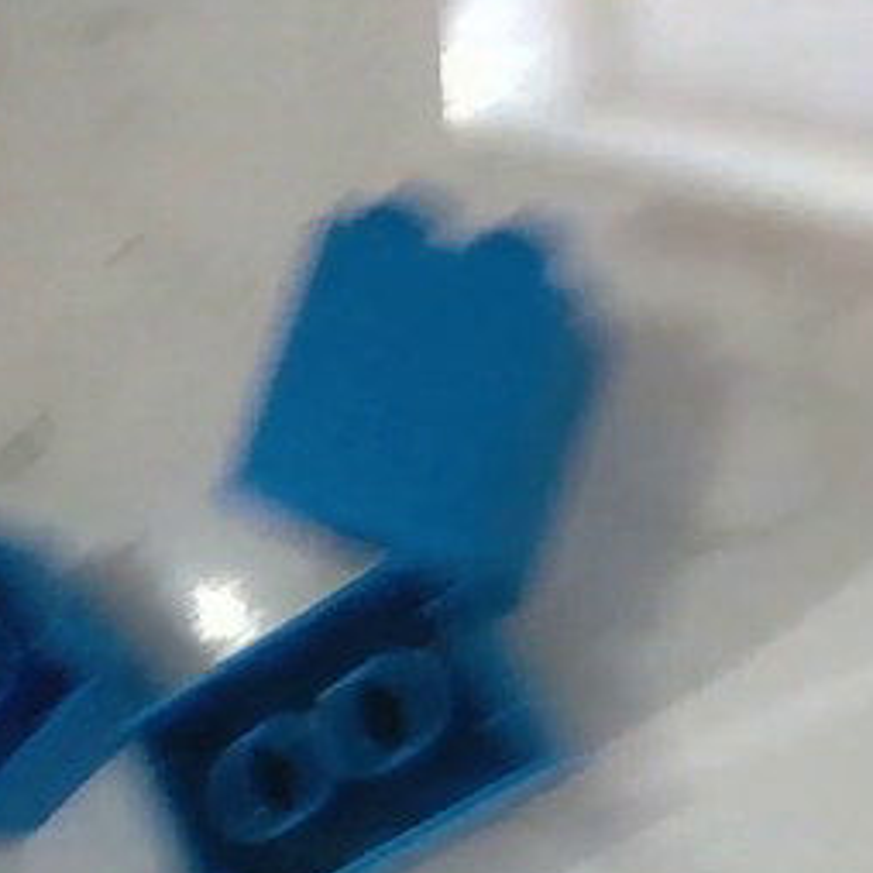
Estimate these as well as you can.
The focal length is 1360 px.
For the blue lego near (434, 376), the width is 3.8 centimetres.
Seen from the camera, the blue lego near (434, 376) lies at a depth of 15.7 centimetres.
